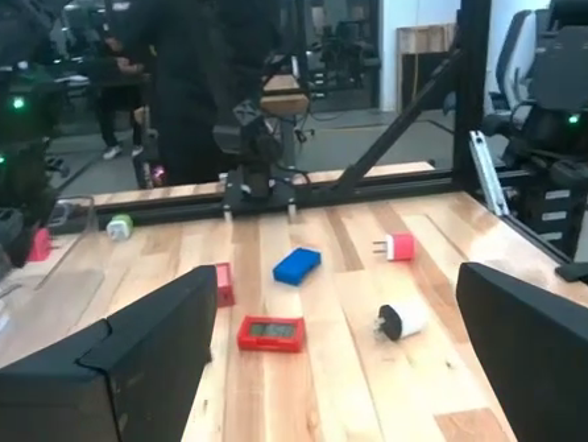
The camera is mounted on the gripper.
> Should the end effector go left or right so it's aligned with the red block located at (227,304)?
left
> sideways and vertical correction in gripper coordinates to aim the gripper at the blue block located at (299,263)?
left by 1.8 centimetres; down by 19.6 centimetres
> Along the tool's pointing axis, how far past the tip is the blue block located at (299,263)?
39.2 centimetres
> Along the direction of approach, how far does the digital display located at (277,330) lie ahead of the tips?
26.4 centimetres
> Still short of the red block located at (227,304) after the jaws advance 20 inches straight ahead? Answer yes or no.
no
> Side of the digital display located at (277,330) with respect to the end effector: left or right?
left
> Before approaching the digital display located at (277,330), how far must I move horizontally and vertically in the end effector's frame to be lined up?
left by 3.8 centimetres; down by 20.6 centimetres
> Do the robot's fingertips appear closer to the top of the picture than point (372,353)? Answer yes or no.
yes
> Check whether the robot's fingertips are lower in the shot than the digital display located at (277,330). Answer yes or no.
no
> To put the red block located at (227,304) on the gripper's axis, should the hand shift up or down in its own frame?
down
